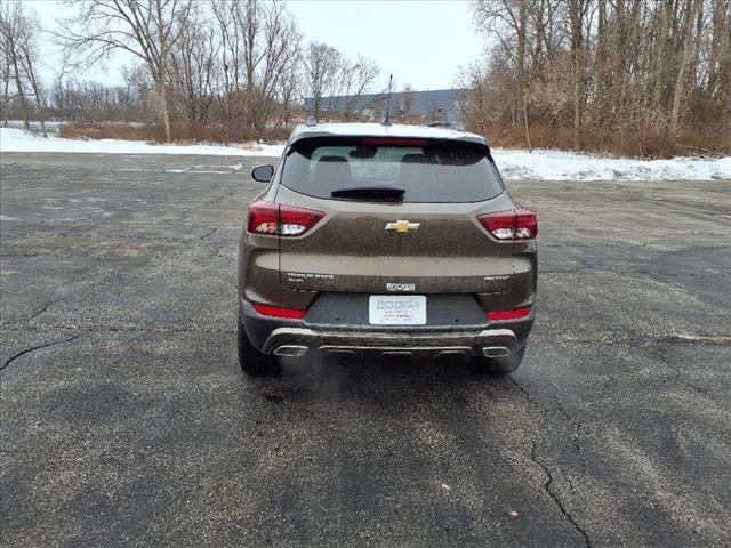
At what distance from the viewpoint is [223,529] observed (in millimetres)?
2195

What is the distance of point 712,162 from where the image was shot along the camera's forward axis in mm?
20844

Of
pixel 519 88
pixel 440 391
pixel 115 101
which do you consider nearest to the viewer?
pixel 440 391

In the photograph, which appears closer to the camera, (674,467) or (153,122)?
(674,467)

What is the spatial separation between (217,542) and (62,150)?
108 feet

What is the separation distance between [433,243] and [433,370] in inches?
52.5

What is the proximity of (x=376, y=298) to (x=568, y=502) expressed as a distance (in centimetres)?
139

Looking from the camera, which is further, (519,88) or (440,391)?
(519,88)

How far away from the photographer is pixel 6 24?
4959 centimetres

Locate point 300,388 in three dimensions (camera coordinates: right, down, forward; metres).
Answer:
(-0.45, 0.79, 3.46)

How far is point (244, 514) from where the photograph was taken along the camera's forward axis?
229cm

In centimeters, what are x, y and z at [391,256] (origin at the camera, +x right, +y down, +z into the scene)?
(14, -10, 278)

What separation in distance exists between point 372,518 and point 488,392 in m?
1.49

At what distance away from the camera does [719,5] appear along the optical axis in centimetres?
2569

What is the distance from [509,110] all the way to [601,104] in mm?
8573

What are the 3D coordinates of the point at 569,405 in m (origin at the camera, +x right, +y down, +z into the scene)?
(1.36, 0.88, 3.34)

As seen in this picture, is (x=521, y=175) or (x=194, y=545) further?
(x=521, y=175)

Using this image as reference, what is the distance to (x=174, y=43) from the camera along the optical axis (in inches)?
1608

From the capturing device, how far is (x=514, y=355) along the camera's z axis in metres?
3.59

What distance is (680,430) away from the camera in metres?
3.07

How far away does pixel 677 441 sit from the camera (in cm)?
296

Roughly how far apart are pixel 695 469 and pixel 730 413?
0.87 m

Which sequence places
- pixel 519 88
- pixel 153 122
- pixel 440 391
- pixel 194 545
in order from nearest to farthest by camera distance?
pixel 194 545 → pixel 440 391 → pixel 519 88 → pixel 153 122
